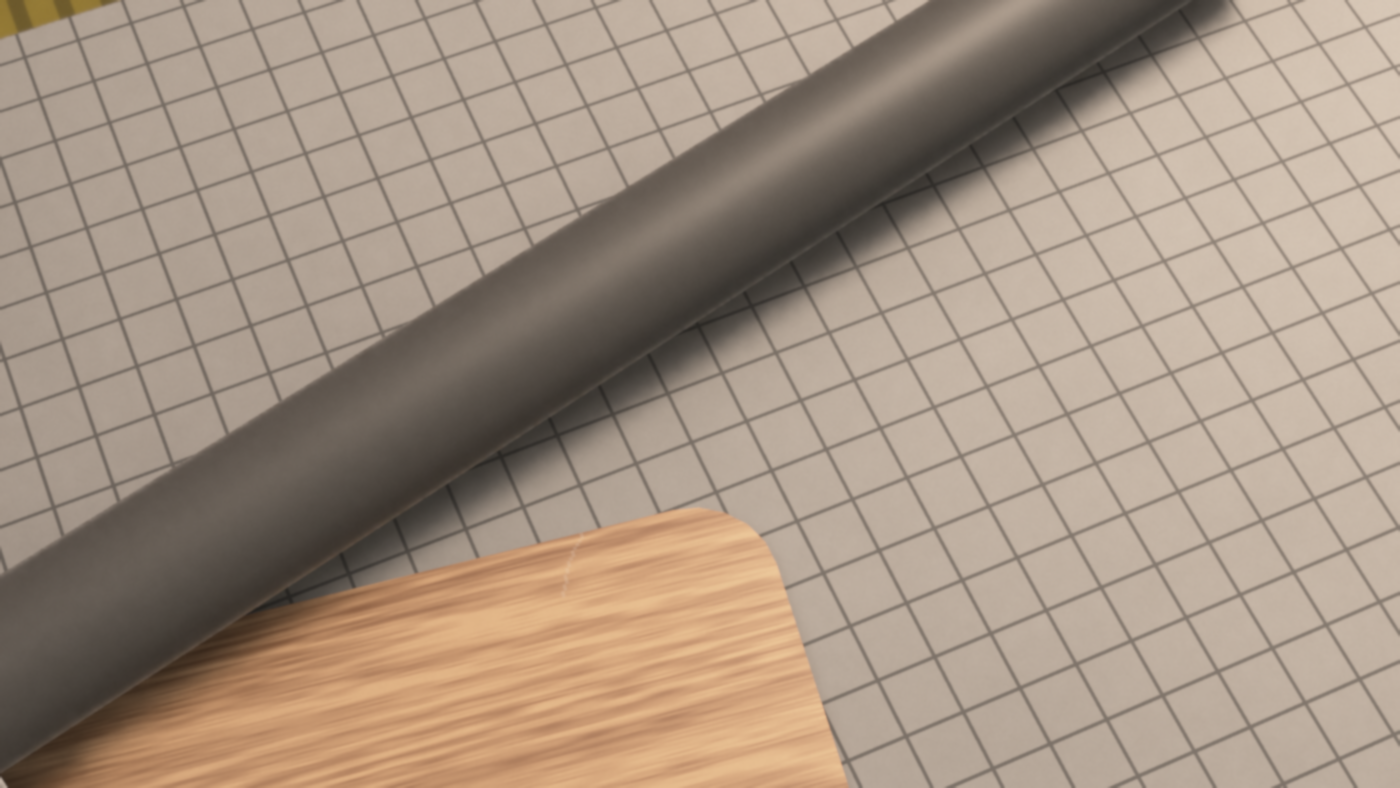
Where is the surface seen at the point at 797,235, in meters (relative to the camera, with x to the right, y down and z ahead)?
(0.016, -0.026, 0.359)

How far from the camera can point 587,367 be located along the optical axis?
1.133 ft

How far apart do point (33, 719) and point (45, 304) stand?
8.4 centimetres

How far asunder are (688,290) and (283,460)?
0.231ft

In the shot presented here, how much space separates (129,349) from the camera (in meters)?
0.366

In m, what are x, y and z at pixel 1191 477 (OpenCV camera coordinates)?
(0.081, 0.014, 0.358)

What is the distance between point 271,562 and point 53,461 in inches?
2.07

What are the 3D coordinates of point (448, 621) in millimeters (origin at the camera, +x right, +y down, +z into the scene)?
(-40, 36, 342)

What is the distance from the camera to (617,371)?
35.4 centimetres

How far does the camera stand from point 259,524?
12.76 inches

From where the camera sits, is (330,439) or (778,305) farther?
(778,305)

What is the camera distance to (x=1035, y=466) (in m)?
0.358

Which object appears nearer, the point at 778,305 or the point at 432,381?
the point at 432,381

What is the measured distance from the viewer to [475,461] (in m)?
0.344

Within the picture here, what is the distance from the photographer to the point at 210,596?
1.059 ft

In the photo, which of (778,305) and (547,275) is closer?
(547,275)

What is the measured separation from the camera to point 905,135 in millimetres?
363

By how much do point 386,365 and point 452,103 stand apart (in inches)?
2.90

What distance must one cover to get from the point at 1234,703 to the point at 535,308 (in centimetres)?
12.6

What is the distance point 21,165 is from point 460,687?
0.419ft

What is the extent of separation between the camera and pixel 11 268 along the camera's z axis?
1.223 feet
